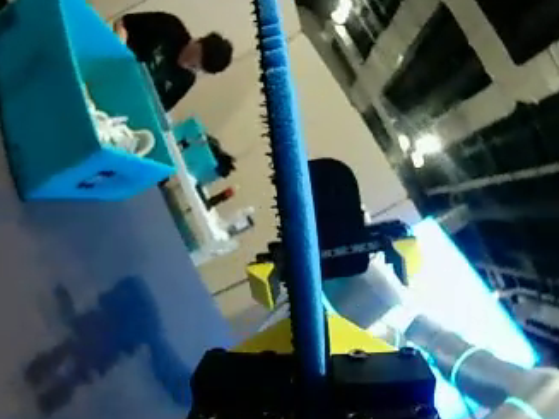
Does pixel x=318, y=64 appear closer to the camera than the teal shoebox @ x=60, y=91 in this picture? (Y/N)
N

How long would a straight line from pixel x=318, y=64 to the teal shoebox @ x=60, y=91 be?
Around 8.6 ft

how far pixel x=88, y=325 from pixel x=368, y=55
Around 20.7 ft

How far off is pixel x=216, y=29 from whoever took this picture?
Around 8.4 ft

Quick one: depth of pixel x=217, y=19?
Around 8.2 ft

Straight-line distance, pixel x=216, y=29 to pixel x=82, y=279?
Around 8.5 ft

